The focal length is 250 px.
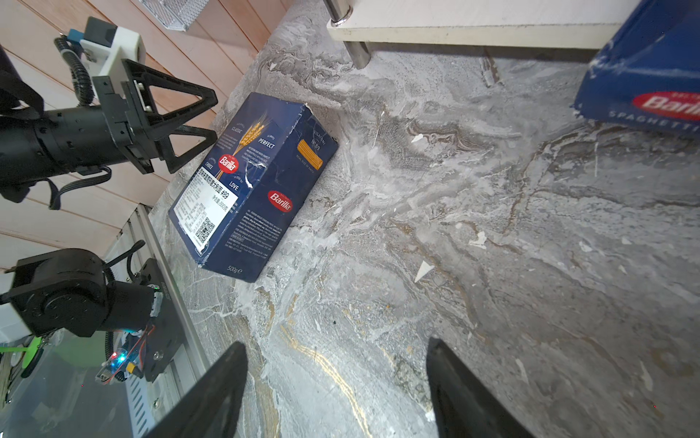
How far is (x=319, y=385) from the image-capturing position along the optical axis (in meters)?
0.217

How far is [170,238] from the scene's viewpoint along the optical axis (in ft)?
1.490

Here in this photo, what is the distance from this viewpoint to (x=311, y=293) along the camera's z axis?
10.12 inches

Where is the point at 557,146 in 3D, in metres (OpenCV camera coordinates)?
(0.175, -0.051, 0.193)

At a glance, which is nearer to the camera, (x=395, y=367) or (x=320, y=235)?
(x=395, y=367)

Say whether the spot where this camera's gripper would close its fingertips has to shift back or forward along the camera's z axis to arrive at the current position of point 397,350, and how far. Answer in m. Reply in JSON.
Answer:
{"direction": "forward", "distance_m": 0.101}

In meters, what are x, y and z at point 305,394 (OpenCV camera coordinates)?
(-0.027, 0.150, 0.220)

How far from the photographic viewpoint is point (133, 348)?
1.153 ft

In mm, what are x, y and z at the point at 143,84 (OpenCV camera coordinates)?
(-185, -118, 236)

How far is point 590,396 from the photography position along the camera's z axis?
0.139m

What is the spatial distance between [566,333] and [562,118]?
15.5cm

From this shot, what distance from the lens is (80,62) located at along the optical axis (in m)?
0.240

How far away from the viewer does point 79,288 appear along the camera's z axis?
271 millimetres

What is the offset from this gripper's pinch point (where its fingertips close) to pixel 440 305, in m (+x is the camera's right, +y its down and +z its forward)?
(0.082, 0.015, 0.098)

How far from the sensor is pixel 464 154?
0.752ft

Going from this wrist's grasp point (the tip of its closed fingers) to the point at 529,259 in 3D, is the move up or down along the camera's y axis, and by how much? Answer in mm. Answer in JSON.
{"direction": "up", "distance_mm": 21}

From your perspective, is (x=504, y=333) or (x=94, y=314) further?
(x=94, y=314)

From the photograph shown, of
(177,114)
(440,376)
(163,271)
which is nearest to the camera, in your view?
(440,376)

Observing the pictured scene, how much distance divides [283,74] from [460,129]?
36.3 cm

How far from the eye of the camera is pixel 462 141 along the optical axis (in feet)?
0.770

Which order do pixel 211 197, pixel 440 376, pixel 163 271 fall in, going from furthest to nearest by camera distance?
pixel 163 271 → pixel 211 197 → pixel 440 376

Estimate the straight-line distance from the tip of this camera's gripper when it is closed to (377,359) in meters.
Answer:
0.127

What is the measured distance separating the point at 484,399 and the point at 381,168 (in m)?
0.229

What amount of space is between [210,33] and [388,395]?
0.720 m

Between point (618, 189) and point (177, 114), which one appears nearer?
point (618, 189)

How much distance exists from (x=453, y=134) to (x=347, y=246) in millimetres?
150

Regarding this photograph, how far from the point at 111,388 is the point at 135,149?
1.154 ft
